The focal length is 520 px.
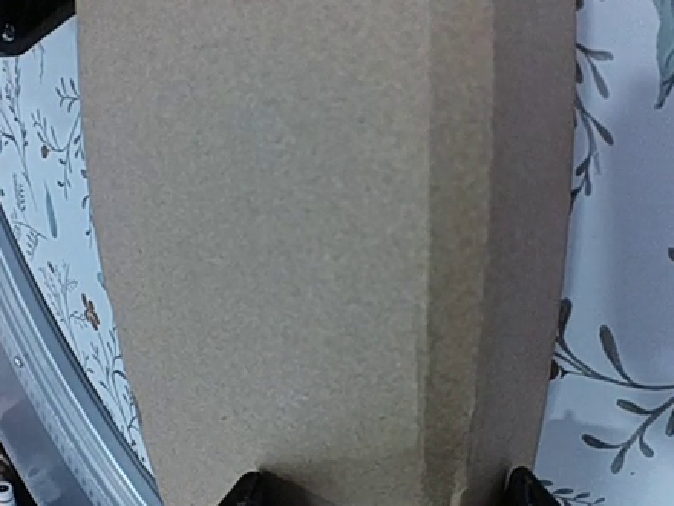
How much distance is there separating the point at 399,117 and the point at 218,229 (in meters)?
0.04

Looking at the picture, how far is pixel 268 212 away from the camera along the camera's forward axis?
2.91 inches

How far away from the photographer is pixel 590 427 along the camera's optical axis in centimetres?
10.5

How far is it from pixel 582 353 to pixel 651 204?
0.04m

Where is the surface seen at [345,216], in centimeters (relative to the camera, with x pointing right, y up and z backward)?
(0.1, 0.5, -6.6)

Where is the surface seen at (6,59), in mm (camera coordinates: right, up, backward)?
(-201, 112, -257)

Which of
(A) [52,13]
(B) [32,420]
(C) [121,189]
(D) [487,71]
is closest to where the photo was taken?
(D) [487,71]

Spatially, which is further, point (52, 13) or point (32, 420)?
point (32, 420)

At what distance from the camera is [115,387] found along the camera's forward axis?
0.26 m

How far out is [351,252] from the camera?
0.220 feet

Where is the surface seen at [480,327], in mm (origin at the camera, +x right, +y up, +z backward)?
(17, -9, -60)

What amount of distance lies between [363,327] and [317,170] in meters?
0.02

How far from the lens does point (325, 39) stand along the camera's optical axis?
0.06 m

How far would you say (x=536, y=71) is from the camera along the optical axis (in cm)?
6.2

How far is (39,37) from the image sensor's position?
156 mm

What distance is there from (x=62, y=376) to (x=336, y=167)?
33.6 cm

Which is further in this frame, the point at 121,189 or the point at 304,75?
the point at 121,189

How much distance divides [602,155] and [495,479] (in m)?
0.06

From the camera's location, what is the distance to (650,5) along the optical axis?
0.07 metres

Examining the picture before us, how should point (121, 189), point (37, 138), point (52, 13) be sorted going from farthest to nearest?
point (37, 138) → point (52, 13) → point (121, 189)

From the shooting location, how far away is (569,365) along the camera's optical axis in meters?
0.10

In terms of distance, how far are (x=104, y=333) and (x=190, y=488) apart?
6.15 inches

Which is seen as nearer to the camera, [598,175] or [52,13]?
[598,175]
